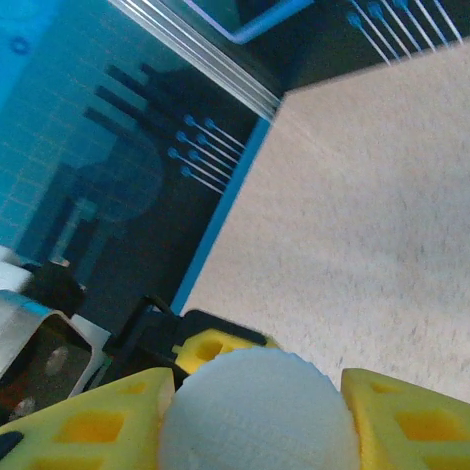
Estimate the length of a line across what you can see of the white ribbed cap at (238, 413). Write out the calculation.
Real span: about 3.6 cm
Edges: (166, 413), (350, 413)
Span in pixels = 350 - 166 = 184 px
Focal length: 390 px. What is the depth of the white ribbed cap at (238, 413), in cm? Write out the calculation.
Depth = focal length * real span / span in pixels = 390 * 3.6 / 184 = 7.6 cm
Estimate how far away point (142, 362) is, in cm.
17.5
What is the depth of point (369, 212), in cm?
47.0
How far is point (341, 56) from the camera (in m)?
0.603
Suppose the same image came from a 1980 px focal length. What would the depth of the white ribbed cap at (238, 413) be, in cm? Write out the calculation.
Depth = focal length * real span / span in pixels = 1980 * 3.6 / 184 = 38.7 cm
